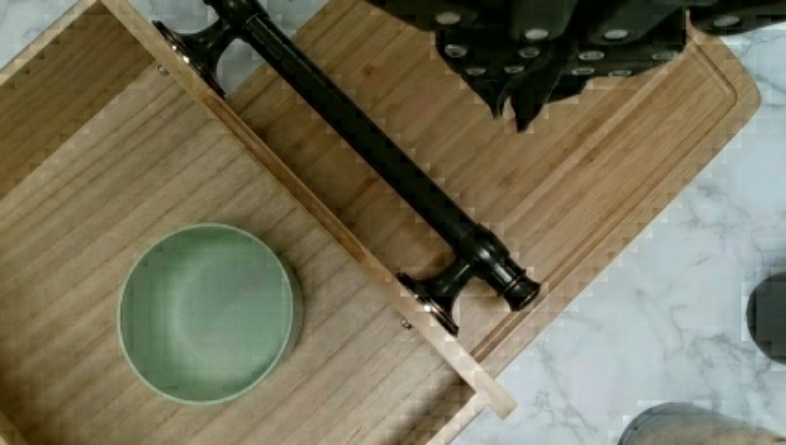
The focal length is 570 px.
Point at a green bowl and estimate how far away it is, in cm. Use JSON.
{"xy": [208, 312], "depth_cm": 40.4}
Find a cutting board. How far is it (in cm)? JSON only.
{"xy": [573, 158], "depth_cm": 43.5}
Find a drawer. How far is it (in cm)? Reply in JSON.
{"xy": [112, 186], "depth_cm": 42.8}
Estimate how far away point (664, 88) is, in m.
0.44
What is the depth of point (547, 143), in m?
0.44
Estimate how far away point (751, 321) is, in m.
0.43
